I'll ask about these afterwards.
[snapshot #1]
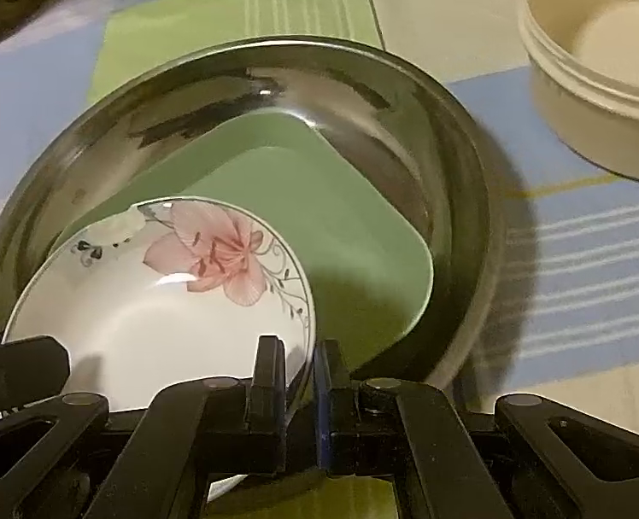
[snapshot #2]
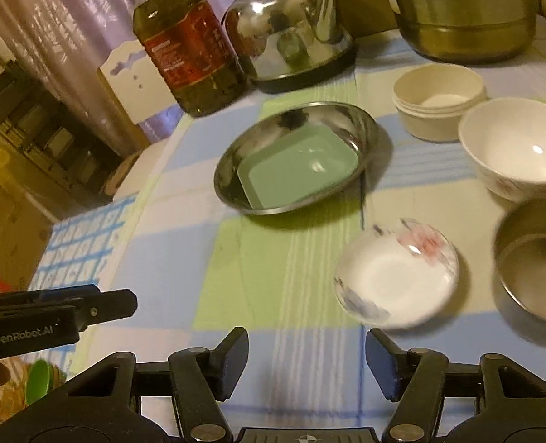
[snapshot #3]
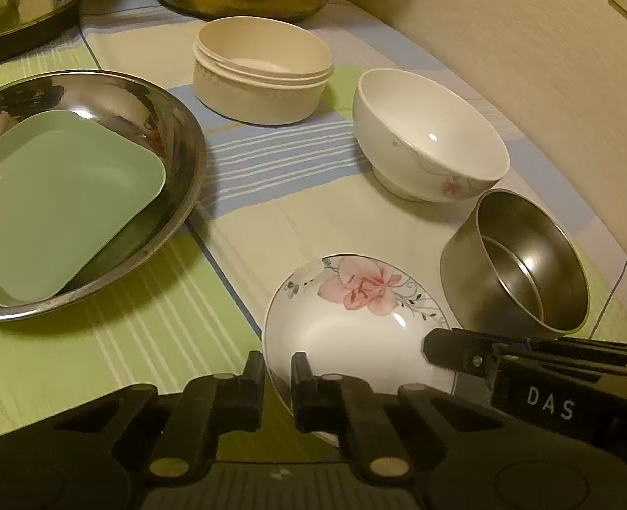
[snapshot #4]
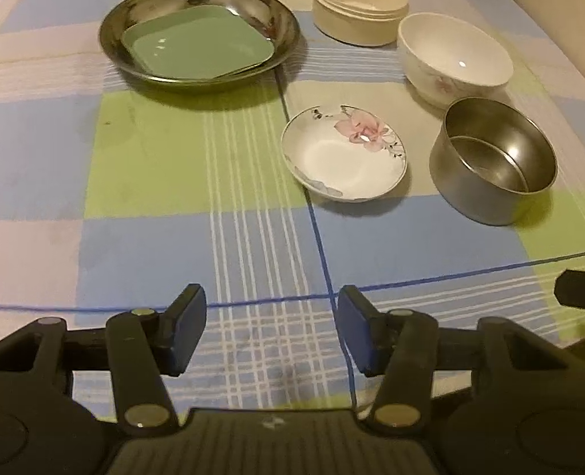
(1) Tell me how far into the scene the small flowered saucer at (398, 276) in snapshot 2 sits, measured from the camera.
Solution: About 27.0 cm.
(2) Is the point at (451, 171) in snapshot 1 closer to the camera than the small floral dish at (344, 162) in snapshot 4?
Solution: Yes.
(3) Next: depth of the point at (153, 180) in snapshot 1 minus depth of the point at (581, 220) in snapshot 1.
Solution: About 5.8 cm.
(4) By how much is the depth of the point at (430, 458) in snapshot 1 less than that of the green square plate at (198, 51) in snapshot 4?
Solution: 33.8 cm.
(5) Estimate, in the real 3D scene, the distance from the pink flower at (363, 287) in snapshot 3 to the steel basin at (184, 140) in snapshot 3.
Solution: About 14.1 cm.
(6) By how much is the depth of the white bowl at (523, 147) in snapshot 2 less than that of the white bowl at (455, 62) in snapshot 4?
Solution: 14.3 cm.
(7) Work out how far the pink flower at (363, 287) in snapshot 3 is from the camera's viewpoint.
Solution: About 20.2 cm.
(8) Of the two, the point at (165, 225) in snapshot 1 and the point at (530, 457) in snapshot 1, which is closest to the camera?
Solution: The point at (530, 457) in snapshot 1.
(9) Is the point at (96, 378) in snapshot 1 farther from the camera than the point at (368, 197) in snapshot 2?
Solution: No.
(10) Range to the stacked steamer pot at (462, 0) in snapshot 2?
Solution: About 34.9 cm.
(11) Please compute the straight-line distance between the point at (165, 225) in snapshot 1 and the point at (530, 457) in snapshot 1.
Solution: About 13.4 cm.
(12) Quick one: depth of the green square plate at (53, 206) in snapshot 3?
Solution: About 18.6 cm.
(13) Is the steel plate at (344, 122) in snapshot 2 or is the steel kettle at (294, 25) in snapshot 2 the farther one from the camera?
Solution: The steel kettle.
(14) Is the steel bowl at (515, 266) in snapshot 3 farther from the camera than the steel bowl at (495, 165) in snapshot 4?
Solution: No.
